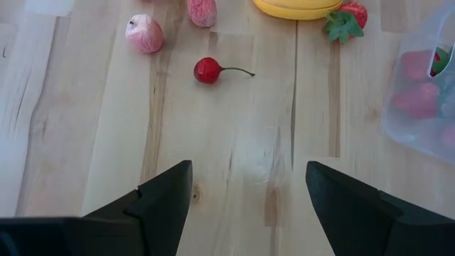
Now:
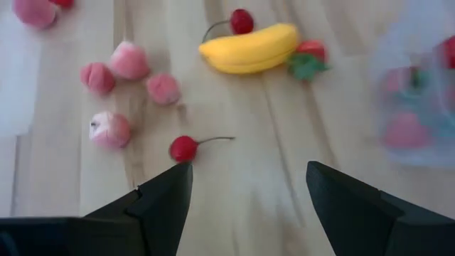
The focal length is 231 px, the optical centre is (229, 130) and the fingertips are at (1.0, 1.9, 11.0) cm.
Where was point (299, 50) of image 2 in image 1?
[342, 8]
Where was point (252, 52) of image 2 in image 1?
out of view
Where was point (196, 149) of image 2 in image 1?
[219, 73]
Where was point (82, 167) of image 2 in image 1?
[112, 62]
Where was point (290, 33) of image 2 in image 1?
out of view
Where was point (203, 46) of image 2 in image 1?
out of view
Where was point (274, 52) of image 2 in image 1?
[317, 2]
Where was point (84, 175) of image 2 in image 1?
[112, 69]
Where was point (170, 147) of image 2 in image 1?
[196, 64]
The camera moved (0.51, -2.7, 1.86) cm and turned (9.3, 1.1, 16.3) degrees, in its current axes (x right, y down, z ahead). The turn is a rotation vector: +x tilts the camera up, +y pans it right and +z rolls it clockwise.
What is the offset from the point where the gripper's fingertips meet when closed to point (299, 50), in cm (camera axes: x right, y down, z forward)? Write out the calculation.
Match in image 1: (342, 8)
Lens distortion: small
Corrected for the turn = (342, 8) rotated by (-9.3, -1.1, -16.3) degrees = (298, 30)
Shift in y = 30 - 50 = -20 px
Pixels from centre = 30 - 130 = -100 px
Depth = (focal length × move down - pixels from centre × move ahead) / shift = (231 × (-2.7) - (-100) × 1.86) / (-20) = (-623.7 - (-186)) / (-20) = -437.7 / (-20) = 21.9 cm
Right of the camera = (x - centre x) × depth / focal length = (299 - 229) × 21.9 / 231 = 6.6 cm
Down from the camera = (y - centre y) × depth / focal length = (50 - 130) × 21.9 / 231 = -7.6 cm
Offset = (right, down, depth) - fingertips = (6.6, -7.6, 21.9) - (1.0, 1.9, 11.0) = (5.6, -9.5, 10.9) cm
Between the fingers? no
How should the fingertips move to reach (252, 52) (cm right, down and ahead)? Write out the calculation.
Match in image 1: out of view, so can't triangulate
Depth by eye ≈ 20.1 cm
Right of the camera = (x - centre x) × depth / focal length = (252 - 229) × 20.1 / 231 = 2.0 cm
Down from the camera = (y - centre y) × depth / focal length = (52 - 130) × 20.1 / 231 = -6.8 cm
Offset = (right, down, depth) - fingertips = (2.0, -6.8, 20.1) - (1.0, 1.9, 11.0) = (1.0, -8.7, 9.1) cm
Between the fingers? no
